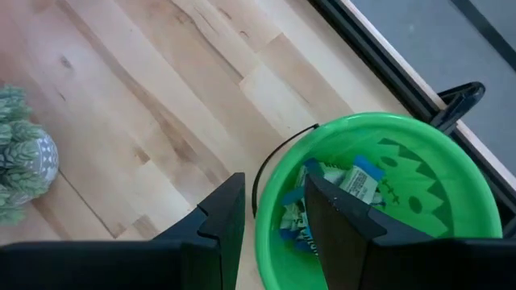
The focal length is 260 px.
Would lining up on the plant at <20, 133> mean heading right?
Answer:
No
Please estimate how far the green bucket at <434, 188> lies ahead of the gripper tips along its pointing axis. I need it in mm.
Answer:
Around 91mm to go.
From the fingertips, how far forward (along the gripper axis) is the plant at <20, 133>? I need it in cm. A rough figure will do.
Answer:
About 11cm, forward only.
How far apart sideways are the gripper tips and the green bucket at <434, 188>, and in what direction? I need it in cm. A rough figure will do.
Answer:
Best guess: 13cm right.
